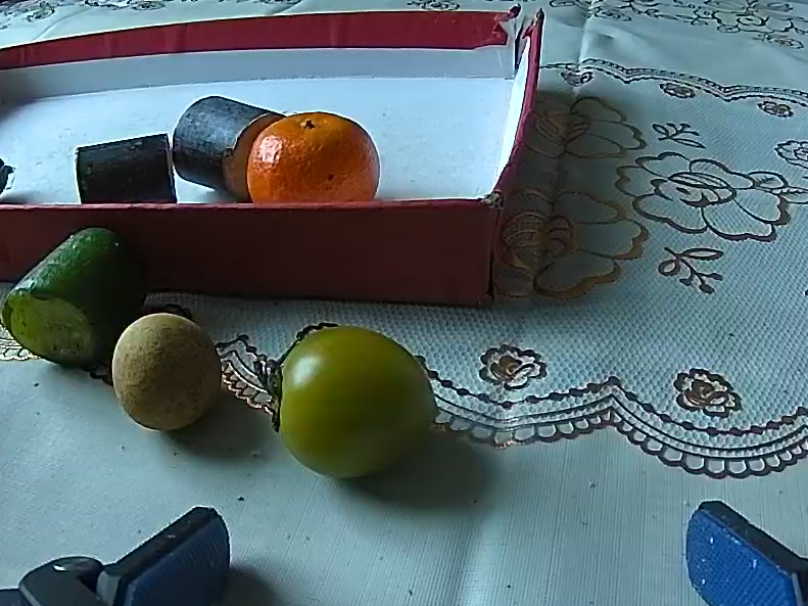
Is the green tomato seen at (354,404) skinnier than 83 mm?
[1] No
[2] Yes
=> [2]
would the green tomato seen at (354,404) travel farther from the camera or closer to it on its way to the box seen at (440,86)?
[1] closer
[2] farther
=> [2]
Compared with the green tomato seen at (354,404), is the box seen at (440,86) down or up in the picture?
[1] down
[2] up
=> [2]
